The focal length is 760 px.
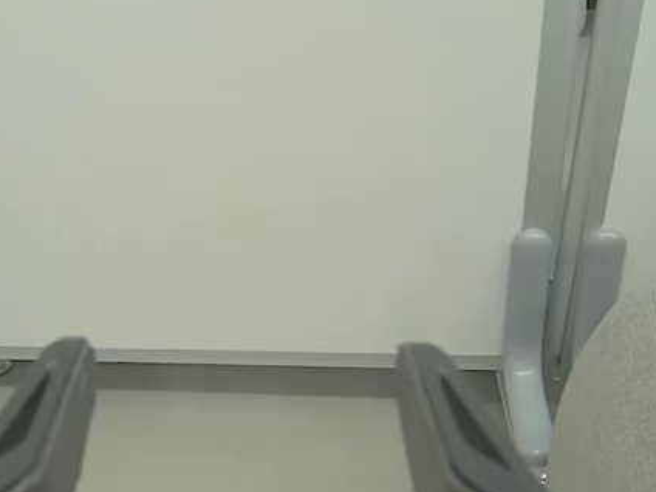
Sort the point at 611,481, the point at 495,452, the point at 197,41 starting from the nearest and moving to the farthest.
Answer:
the point at 495,452, the point at 611,481, the point at 197,41

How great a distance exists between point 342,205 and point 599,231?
262 mm

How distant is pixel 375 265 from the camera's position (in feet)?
2.843

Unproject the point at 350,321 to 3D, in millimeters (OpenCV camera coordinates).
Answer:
(27, 88, 899)

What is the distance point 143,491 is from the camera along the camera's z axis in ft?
2.740

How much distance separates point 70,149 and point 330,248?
0.310 m

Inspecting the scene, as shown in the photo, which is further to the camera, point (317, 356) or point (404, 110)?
point (317, 356)

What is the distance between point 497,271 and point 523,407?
0.150 m

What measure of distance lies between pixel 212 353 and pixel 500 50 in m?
0.466

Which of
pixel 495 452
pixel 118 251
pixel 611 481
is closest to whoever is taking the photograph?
pixel 495 452

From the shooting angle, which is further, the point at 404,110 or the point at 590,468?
the point at 404,110

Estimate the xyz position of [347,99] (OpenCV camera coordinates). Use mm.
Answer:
(17, -144, 790)

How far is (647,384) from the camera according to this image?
1.538ft

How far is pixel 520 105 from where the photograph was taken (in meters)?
0.783

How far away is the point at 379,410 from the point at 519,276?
245 mm

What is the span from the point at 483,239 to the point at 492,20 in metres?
0.219

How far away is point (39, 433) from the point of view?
0.277 ft

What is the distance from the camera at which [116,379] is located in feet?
3.342

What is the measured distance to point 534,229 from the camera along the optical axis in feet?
2.726

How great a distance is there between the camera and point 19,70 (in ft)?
2.621

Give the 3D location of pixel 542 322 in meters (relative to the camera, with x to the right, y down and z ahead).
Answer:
(0.235, 0.086, 0.868)

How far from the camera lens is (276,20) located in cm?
76.4

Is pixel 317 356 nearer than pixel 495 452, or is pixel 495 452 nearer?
pixel 495 452
